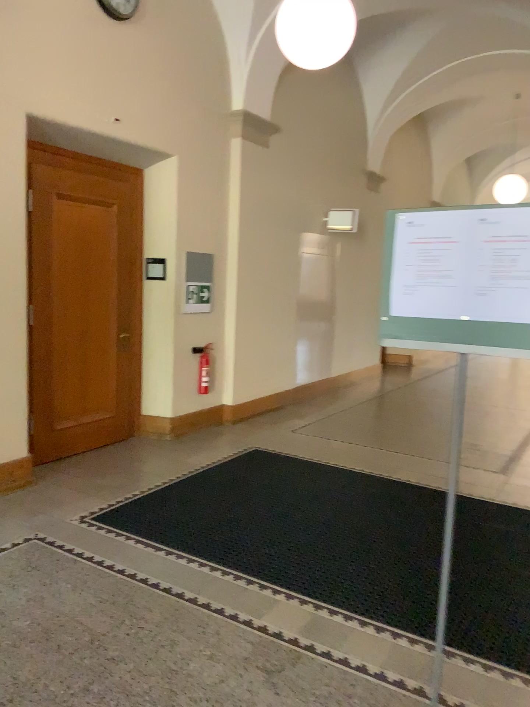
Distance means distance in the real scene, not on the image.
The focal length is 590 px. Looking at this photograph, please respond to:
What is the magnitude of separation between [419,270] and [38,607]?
7.78 feet

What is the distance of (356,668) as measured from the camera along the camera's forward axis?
247cm

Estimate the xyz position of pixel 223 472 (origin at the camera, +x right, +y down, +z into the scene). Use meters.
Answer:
(-0.33, 1.03, 4.80)

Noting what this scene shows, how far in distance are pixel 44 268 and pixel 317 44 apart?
2543mm

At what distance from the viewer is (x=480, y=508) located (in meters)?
4.34

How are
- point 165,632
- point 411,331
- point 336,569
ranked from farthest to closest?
point 336,569, point 165,632, point 411,331

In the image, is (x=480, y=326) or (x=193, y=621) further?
(x=193, y=621)

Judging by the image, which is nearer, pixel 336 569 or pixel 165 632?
pixel 165 632

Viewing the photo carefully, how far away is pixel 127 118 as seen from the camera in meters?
4.75

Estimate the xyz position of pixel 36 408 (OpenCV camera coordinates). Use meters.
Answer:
(-1.75, 0.48, 4.52)

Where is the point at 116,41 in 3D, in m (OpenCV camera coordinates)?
(-1.16, -2.38, 4.62)

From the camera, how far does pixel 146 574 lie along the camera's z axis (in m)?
3.15

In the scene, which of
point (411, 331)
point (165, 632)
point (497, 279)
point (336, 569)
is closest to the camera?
point (497, 279)

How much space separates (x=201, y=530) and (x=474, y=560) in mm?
1654

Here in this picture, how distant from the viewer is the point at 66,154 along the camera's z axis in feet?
15.3

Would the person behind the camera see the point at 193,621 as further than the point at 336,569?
No

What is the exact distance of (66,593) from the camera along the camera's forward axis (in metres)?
2.92

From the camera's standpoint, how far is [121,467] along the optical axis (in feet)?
15.9

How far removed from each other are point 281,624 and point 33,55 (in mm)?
3878

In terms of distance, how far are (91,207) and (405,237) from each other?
12.7 feet

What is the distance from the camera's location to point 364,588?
310 cm

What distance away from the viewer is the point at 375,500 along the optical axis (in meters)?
4.34

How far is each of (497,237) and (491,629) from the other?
2093mm
